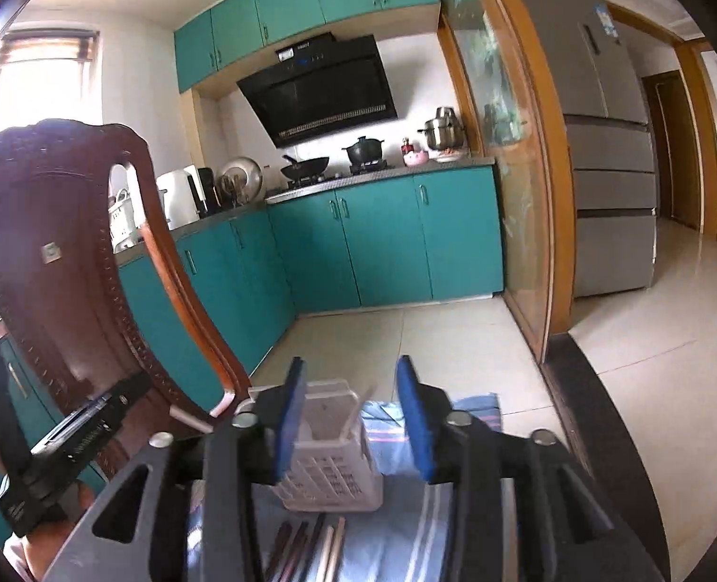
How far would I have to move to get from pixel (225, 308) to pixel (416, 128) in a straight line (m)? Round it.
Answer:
1.61 meters
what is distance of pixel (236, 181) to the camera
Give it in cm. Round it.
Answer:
160 centimeters
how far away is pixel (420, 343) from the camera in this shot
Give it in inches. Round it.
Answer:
54 inches
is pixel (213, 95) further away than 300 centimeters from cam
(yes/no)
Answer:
No
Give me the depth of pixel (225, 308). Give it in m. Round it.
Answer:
1.21 meters
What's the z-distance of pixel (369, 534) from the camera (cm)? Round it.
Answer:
26 centimeters
